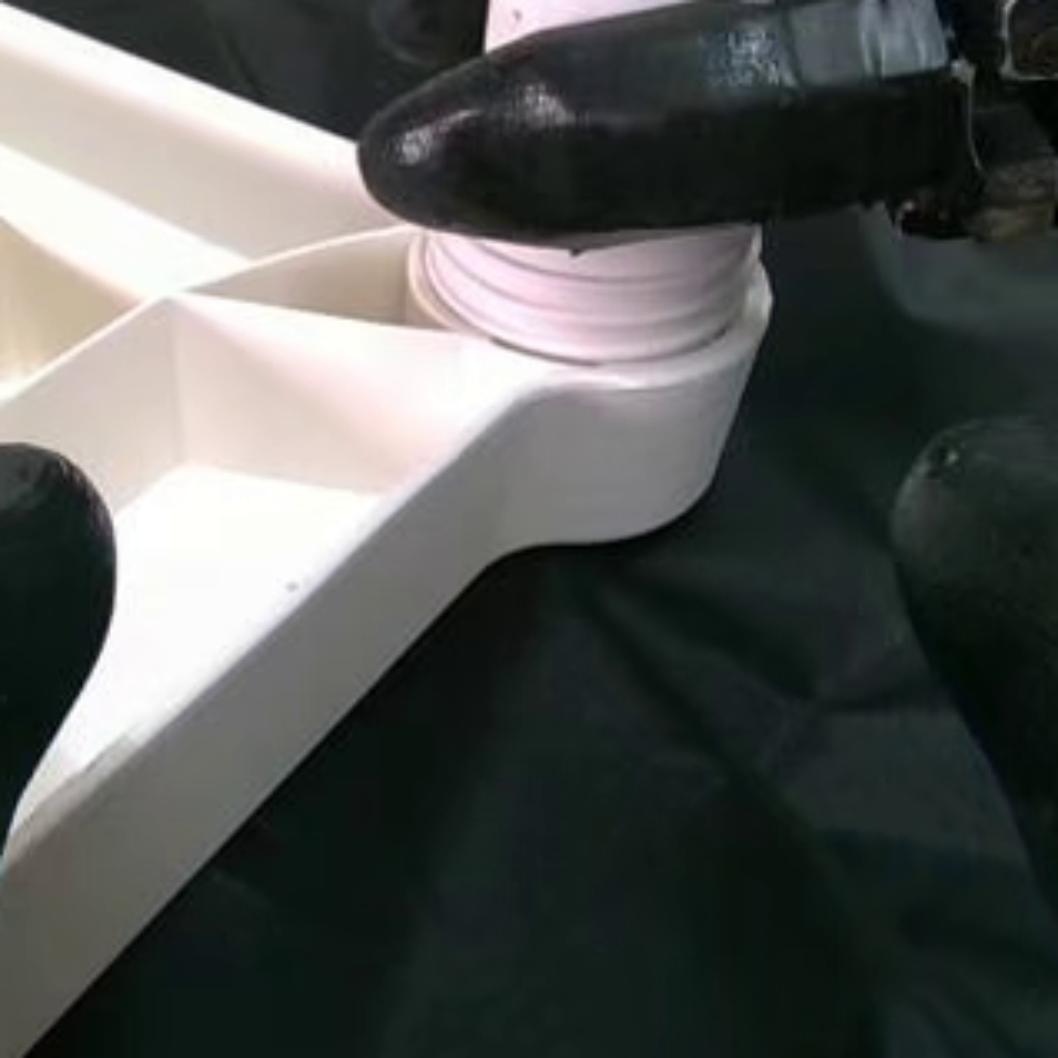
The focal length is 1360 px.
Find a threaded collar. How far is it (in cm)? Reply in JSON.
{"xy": [583, 287], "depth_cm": 16.9}
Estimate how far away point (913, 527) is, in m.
0.097
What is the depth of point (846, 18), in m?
0.140
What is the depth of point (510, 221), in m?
0.153
